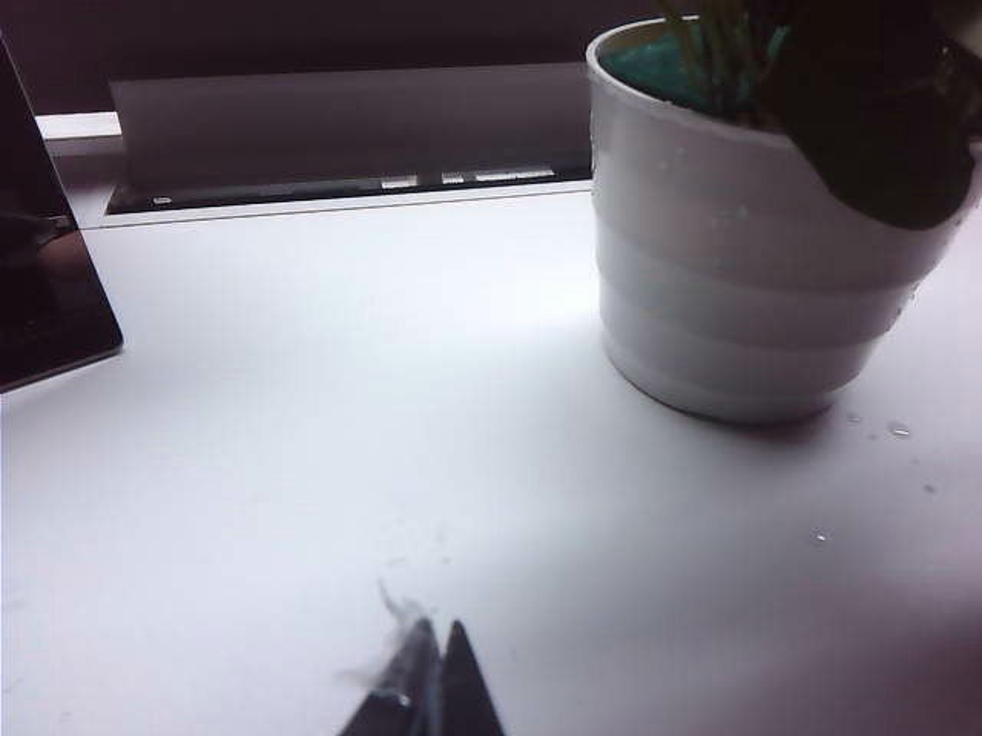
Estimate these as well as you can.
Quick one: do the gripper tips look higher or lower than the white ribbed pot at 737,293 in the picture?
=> lower
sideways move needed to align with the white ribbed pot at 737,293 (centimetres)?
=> right: 9.2 centimetres
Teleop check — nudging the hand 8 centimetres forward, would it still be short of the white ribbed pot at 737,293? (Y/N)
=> Y
